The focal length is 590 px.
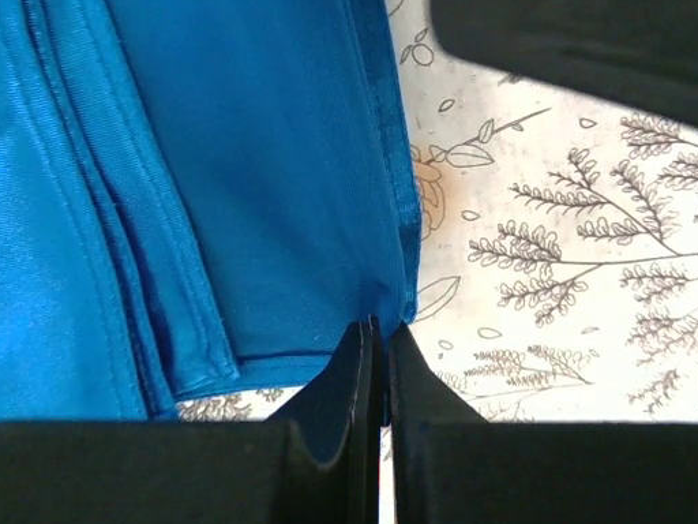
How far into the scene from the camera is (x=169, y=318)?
0.17 metres

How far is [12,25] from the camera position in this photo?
142 millimetres

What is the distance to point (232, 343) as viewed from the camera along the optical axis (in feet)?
0.57

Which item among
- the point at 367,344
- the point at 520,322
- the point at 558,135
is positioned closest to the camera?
the point at 367,344

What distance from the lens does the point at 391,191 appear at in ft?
0.50

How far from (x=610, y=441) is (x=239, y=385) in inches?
6.19

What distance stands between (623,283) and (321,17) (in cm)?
10.8

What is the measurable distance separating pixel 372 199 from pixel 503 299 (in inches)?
1.91

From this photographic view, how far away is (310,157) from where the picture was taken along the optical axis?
0.493 ft

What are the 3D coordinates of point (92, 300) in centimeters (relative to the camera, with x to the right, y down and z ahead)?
(-7.3, 1.1, 17.2)

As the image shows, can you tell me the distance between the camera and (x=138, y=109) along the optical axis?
5.90 inches

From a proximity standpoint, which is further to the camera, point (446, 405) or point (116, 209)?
point (116, 209)

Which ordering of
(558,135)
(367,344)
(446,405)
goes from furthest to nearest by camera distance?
(558,135), (367,344), (446,405)

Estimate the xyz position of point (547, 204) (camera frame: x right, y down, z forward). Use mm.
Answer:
(53, -15, 153)

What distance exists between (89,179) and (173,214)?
0.02 m

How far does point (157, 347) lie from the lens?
175mm

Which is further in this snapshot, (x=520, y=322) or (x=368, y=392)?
(x=520, y=322)

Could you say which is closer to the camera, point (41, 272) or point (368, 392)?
point (368, 392)

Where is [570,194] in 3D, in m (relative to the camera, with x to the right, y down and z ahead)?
(0.059, -0.018, 0.152)

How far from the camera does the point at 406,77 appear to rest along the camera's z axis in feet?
0.47

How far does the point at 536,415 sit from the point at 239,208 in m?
0.11

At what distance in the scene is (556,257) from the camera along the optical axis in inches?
6.25
